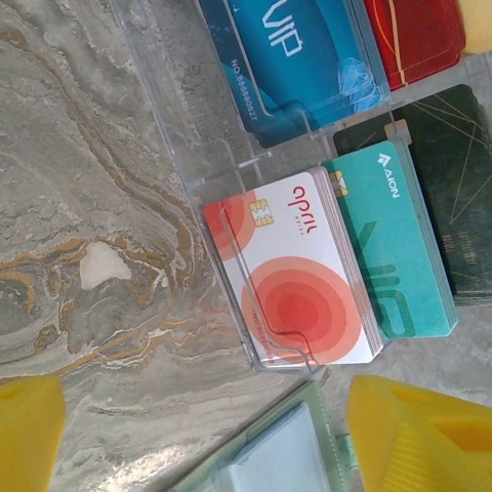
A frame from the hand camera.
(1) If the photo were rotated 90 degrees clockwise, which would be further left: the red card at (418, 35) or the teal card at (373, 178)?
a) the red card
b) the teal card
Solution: b)
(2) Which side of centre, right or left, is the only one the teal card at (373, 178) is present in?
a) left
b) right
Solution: b)
